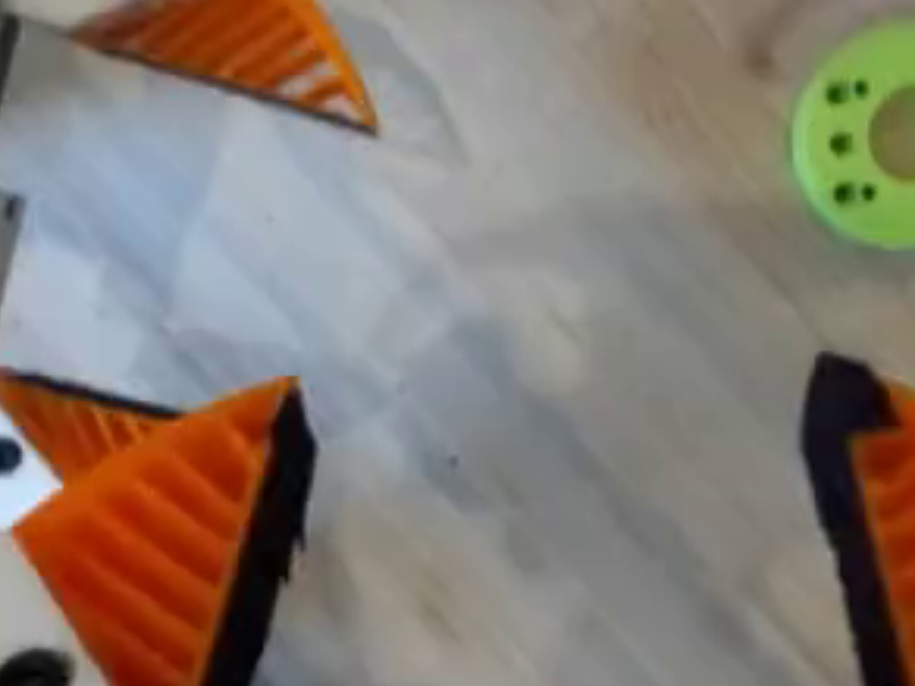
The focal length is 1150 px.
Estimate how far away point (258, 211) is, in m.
0.47
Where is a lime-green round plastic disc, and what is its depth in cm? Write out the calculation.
Pixel: (878, 208)
Opposite edges: (911, 20), (911, 245)
Size in the image = 245 - 20 = 225 px
True size ~ 8.6 cm
Distance = focal length * true size / size in the image = 1150 * 8.6 / 225 = 44.0 cm
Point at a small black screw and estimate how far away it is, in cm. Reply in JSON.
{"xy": [29, 681], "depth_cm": 15.3}
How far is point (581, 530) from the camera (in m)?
0.49
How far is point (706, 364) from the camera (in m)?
0.48
